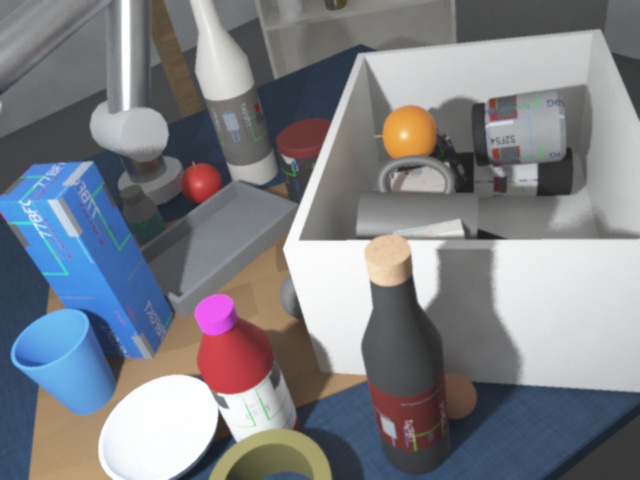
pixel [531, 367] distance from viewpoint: 19.7 inches
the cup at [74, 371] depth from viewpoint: 21.4 inches
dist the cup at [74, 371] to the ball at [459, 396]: 14.4 inches
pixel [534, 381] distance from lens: 20.2 inches
